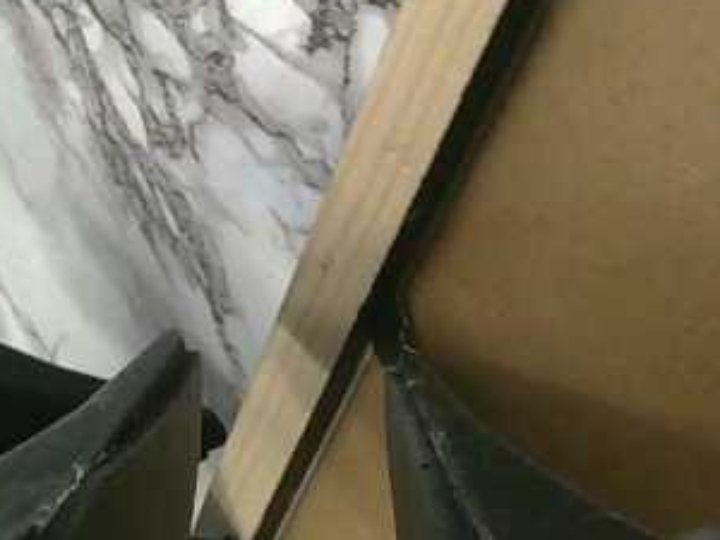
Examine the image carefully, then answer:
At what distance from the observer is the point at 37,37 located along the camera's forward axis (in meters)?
0.242

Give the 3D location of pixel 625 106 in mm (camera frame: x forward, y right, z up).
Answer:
(115, 32, 20)

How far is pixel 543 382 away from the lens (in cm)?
13.5

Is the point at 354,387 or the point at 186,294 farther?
the point at 186,294

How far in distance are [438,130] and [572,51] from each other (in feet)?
0.071

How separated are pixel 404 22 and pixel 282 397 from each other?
0.071 m

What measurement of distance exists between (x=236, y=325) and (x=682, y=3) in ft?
0.419

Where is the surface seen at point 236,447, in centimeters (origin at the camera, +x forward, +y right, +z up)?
(18.3, -2.4, -3.4)

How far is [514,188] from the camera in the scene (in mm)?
131

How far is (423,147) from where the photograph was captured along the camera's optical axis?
0.437ft

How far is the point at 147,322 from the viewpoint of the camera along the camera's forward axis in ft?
0.779

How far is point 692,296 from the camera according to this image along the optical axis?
11.5 cm

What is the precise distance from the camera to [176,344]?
14.3 centimetres

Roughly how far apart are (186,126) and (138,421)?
107 mm

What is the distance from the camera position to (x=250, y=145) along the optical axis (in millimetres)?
188

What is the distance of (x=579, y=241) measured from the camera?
0.410 feet

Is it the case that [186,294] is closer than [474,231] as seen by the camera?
No

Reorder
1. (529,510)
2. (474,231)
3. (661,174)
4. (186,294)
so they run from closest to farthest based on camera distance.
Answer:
(529,510)
(661,174)
(474,231)
(186,294)

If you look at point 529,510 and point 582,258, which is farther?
point 582,258

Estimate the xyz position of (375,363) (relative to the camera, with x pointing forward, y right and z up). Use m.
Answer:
(0.160, 0.003, -0.016)

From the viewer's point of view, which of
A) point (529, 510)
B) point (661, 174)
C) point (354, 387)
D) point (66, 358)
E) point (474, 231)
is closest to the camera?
point (529, 510)

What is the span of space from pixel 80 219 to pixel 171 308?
0.143ft
